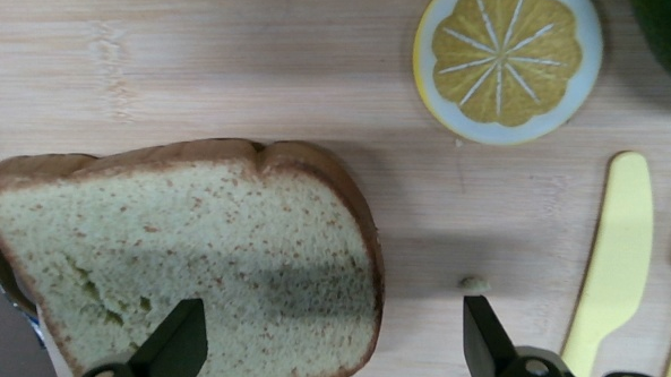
Q: With respect to the lemon slice seen at (507, 50), is the yellow knife seen at (616, 257) on the right or the left as seen in the photo?
A: right
Q: For reaching the lemon slice seen at (507, 50), does the yellow knife seen at (616, 257) go up or down in the picture?
A: up
